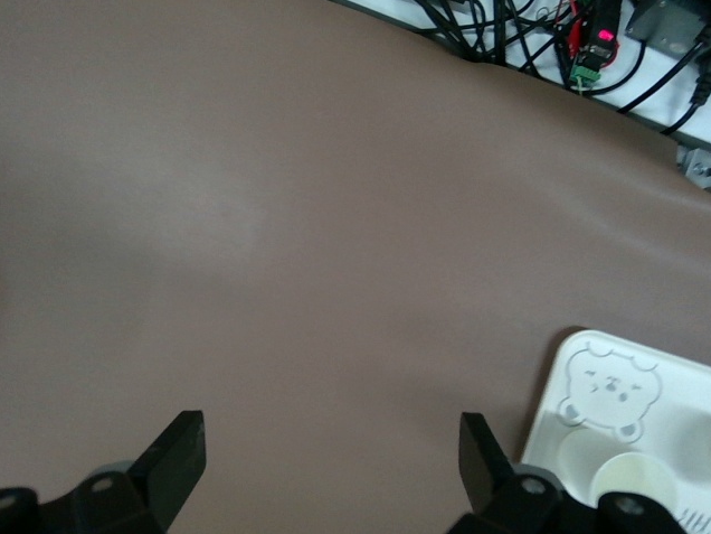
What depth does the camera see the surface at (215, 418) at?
About 17.6 inches
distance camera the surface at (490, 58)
About 17.9 inches
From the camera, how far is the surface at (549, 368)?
About 17.6 inches
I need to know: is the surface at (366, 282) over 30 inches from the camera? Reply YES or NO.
NO
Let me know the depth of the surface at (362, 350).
About 17.6 inches
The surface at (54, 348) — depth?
About 17.6 inches
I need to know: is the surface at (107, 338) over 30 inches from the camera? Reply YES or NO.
NO
